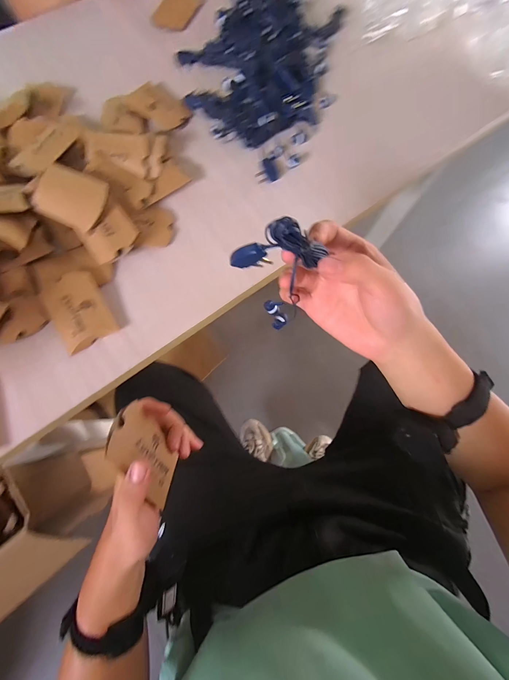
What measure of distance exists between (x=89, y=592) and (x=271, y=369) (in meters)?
0.802

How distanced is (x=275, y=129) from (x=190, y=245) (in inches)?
8.19

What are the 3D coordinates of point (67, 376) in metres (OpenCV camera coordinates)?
(-0.209, 0.041, 0.315)

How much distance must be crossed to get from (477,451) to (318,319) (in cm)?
22.1

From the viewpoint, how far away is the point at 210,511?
44.3 centimetres

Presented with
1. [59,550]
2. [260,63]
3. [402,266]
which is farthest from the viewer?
[402,266]

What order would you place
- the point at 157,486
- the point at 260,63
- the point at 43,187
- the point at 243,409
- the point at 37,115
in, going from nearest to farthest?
the point at 157,486, the point at 43,187, the point at 37,115, the point at 260,63, the point at 243,409

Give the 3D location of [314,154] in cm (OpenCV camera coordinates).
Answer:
(8.4, -25.9, 39.5)

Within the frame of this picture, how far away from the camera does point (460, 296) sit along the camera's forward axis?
1145mm

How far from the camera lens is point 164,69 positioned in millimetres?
435

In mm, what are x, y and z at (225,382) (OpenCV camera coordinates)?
(-102, 149, 979)

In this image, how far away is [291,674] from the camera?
0.799 ft

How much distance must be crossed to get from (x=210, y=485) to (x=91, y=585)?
224 mm

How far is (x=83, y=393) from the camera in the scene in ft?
1.025

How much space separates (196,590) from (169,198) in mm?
526

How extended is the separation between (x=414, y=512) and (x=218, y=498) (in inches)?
11.82

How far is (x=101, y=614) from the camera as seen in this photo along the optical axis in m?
0.249

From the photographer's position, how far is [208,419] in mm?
516

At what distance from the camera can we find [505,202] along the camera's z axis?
1.296 meters

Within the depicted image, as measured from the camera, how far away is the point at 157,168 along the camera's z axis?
0.364 metres

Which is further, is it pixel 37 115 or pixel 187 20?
pixel 187 20

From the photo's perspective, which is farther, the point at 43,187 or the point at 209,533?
the point at 209,533
